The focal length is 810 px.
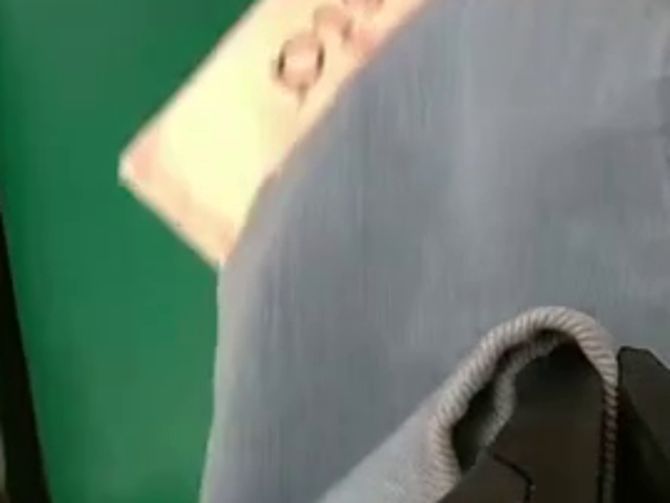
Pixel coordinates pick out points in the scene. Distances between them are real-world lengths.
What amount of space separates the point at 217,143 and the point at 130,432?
11.5 cm

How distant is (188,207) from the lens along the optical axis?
13.22 inches

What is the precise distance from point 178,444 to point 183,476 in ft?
0.039

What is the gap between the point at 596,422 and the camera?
0.078m

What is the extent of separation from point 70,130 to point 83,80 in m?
0.023

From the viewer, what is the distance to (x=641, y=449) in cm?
7.6

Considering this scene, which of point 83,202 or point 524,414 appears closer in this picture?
point 524,414

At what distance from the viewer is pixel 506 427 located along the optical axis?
0.078 m

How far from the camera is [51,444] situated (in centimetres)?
33.0

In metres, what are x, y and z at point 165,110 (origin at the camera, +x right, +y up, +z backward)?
(-0.067, 0.058, -0.353)

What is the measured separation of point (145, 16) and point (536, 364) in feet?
1.040

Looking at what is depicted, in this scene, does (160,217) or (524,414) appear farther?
(160,217)

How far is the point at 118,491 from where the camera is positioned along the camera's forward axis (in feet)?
1.037

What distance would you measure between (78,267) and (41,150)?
58 mm

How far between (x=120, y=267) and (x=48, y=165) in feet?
0.197

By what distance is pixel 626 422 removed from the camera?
0.264 ft

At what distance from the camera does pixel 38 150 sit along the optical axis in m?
0.371

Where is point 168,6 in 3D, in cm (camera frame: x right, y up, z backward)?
(-7.0, 10.6, -36.9)

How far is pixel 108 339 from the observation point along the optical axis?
1.098 feet

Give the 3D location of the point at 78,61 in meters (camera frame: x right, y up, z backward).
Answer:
(-0.108, 0.083, -0.377)
